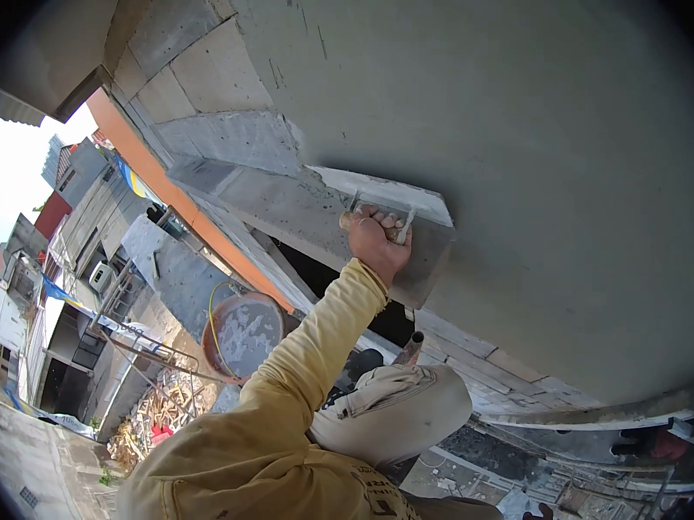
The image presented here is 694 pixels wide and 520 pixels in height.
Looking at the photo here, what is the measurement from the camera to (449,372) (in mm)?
376

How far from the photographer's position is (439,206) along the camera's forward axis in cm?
34.7

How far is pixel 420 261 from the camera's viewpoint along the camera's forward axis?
0.41m

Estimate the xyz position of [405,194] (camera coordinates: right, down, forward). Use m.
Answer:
(0.083, -0.094, 0.365)

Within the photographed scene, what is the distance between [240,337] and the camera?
69.1 cm

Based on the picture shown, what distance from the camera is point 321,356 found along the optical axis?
0.992 feet

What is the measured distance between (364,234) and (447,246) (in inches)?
6.10

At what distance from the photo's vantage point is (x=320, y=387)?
0.30m

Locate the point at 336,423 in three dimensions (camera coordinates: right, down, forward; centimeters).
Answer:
(-1.9, 26.8, 37.8)

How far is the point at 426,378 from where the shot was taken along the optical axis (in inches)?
14.39

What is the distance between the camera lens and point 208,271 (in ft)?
3.53

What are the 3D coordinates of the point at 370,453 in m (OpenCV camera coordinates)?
(0.038, 0.319, 0.355)

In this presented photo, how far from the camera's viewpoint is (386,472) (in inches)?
21.38

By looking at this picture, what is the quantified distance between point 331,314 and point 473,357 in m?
0.79

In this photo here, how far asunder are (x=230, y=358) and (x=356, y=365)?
362 mm

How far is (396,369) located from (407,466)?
1.283 ft
